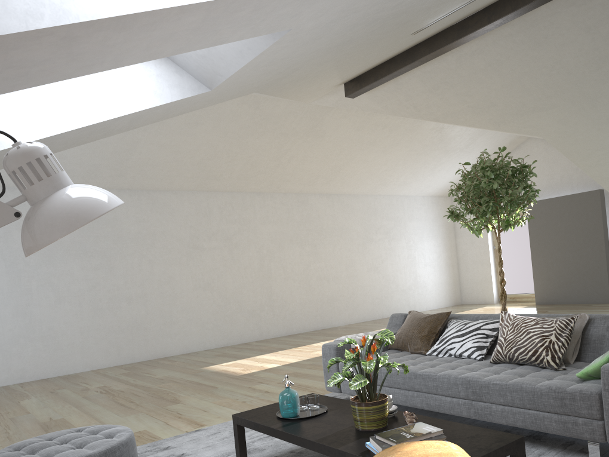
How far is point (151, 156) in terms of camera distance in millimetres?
8212

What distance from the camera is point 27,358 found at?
303 inches

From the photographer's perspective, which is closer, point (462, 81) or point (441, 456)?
point (441, 456)

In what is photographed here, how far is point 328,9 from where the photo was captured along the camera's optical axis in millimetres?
2941

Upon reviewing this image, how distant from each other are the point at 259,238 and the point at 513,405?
7546 mm

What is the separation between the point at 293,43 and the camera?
11.3ft

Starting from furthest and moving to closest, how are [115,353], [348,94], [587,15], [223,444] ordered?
[115,353] → [348,94] → [587,15] → [223,444]

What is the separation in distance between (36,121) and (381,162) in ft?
26.3

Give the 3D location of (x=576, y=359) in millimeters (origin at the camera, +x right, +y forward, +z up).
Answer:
(1745, 3238, -839)

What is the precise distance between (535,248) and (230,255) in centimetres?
652

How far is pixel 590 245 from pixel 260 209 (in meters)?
6.55

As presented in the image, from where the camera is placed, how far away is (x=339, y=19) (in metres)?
3.29

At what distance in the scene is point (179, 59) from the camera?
371cm

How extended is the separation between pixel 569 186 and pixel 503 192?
791cm

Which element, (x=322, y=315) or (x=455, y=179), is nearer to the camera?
(x=322, y=315)

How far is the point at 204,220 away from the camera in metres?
9.50

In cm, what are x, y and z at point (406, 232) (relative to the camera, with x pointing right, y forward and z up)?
(241, 1237, -8)

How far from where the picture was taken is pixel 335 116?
867 centimetres

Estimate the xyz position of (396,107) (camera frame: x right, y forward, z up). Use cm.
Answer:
(133, 771, 173)

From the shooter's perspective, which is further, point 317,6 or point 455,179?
point 455,179

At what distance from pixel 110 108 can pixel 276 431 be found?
222 cm

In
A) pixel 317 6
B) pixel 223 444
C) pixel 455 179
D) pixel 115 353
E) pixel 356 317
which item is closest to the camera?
pixel 317 6

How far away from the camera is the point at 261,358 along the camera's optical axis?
7.54m
